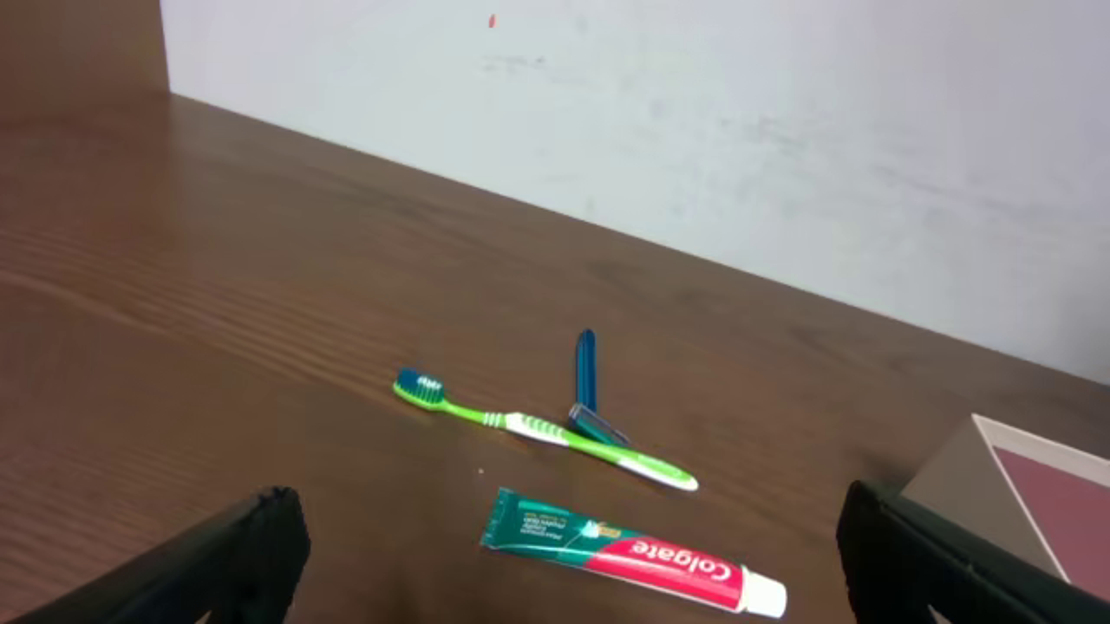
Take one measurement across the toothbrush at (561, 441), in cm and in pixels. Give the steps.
True span ≈ 18.5 cm
Opposite edges: (397, 381), (695, 490)
Span in the image = √((695 − 397)² + (490 − 381)²) = 317 px
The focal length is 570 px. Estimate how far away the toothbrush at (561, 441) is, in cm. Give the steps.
Depth = focal length × true span ÷ span in the image = 570 × 18.5 ÷ 317 = 33.3 cm
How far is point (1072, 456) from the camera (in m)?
0.294
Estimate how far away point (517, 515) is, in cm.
27.3
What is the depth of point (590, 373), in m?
0.388
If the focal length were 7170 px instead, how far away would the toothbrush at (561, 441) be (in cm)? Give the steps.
Depth = focal length × true span ÷ span in the image = 7170 × 18.5 ÷ 317 = 418.4 cm
